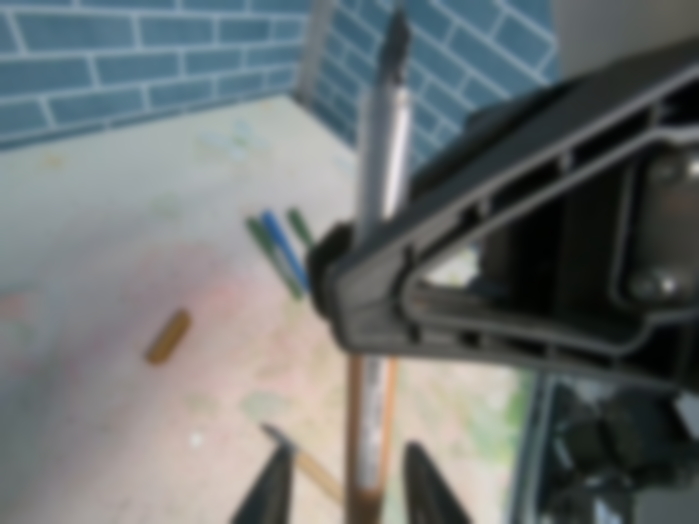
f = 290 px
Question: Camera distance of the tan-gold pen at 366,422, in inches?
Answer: 3.1 inches

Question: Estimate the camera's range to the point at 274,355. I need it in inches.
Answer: 13.1 inches

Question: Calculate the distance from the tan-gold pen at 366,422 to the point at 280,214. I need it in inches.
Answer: 16.4 inches

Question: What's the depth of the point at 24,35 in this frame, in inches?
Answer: 12.9 inches

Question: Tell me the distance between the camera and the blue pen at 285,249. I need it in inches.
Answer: 16.4 inches

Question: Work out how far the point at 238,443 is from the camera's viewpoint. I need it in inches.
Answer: 10.6 inches

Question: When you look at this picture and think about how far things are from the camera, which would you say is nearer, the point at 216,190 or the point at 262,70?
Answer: the point at 216,190

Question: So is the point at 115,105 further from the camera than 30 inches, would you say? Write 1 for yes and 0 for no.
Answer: 0

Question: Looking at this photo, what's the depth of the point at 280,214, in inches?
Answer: 18.3 inches

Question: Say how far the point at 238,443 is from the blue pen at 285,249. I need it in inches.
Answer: 9.1 inches

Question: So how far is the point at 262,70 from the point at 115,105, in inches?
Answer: 11.0 inches

